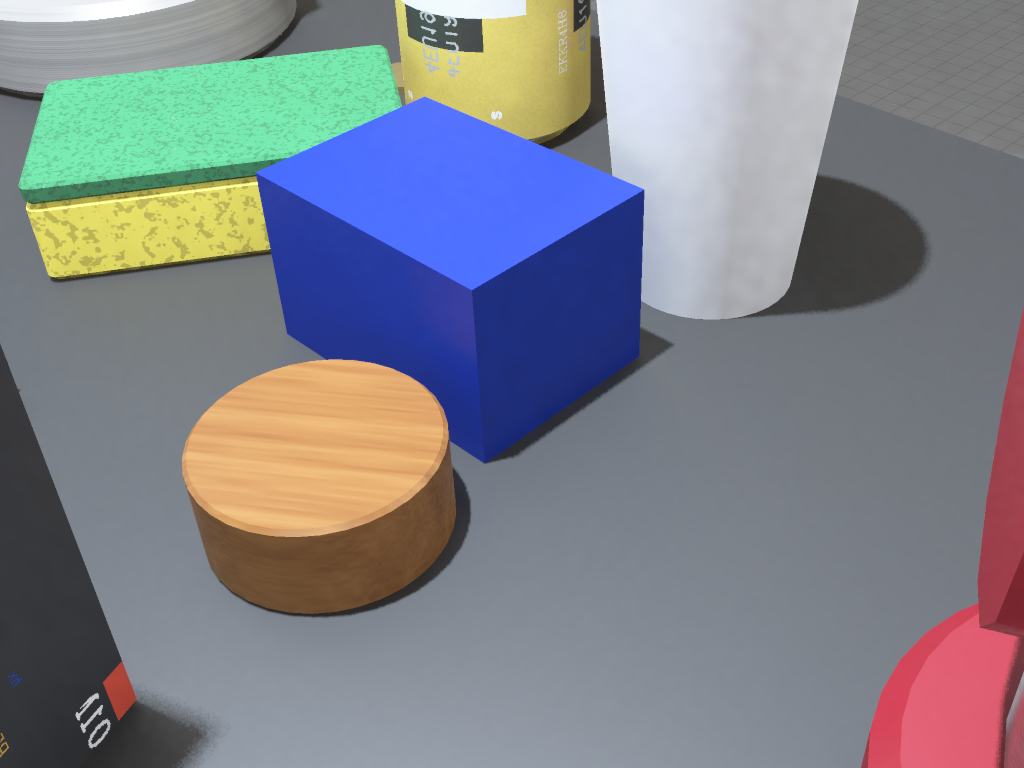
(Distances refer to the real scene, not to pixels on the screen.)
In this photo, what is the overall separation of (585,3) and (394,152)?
0.118m

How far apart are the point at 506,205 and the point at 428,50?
0.407 ft

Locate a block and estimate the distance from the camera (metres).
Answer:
(459, 265), 0.254 metres

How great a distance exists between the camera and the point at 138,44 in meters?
0.428

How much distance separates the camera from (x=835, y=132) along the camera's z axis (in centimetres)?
39.7

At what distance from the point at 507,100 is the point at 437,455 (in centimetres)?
17.2

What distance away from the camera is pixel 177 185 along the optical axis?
1.092 ft

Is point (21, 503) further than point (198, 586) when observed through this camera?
No

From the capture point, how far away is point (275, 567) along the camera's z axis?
0.234 meters

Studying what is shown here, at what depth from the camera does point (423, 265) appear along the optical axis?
255mm

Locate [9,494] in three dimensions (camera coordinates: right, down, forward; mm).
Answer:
(-77, 17, 184)

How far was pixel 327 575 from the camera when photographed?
9.26 inches

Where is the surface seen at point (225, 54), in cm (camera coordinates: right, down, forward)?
(-10.7, -12.3, 44.8)

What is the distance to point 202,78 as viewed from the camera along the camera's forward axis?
0.375 metres

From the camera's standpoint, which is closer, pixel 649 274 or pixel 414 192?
pixel 414 192

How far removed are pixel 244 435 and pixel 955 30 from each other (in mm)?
2125

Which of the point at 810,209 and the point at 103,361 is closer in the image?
the point at 103,361

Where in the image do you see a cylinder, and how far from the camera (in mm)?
[322,485], 238 mm

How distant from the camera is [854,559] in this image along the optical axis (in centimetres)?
24.9
